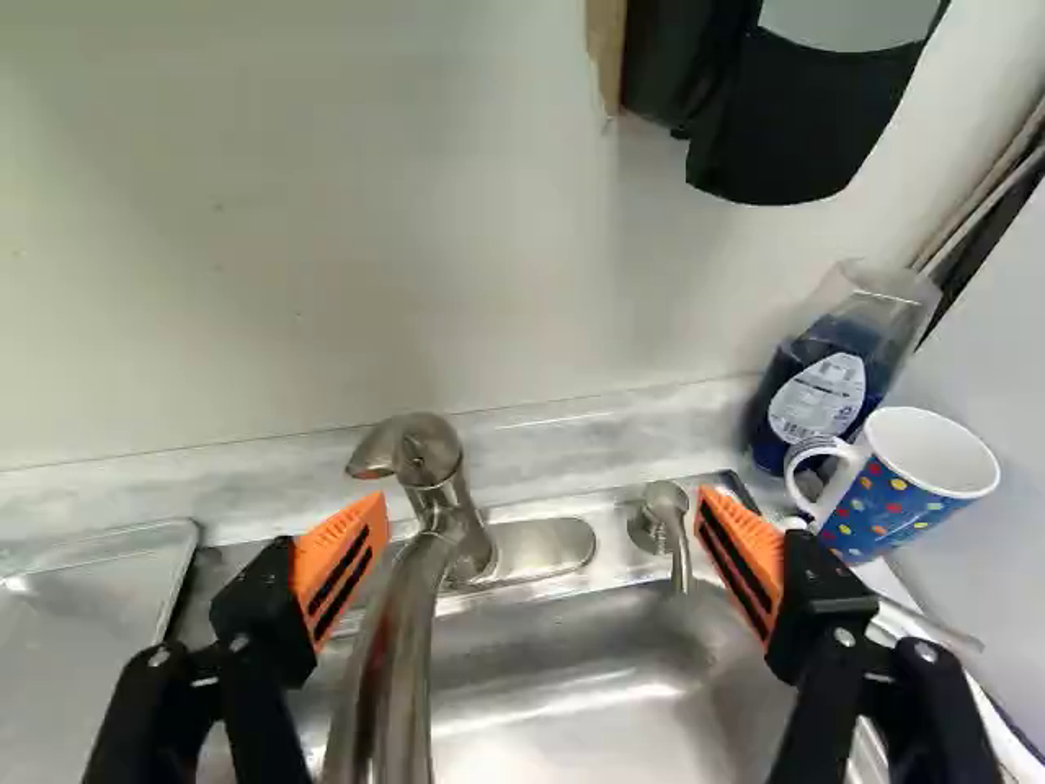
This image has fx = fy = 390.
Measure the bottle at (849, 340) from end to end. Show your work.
True span ≈ 20.6 cm
Endpoints: (768, 470), (894, 270)
Span in pixels = √((894 - 768)² + (470 - 270)²) = 236 px
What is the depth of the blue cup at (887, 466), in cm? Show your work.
True span ≈ 9.6 cm
Endpoints: (865, 422), (921, 533)
Span in pixels = √((921 - 865)² + (533 - 422)²) = 124 px
Distance = focal length · true span / span in pixels = 390 · 9.6 / 124 = 30.2 cm
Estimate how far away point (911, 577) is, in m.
0.354
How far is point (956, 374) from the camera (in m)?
0.305
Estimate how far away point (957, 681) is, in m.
0.089
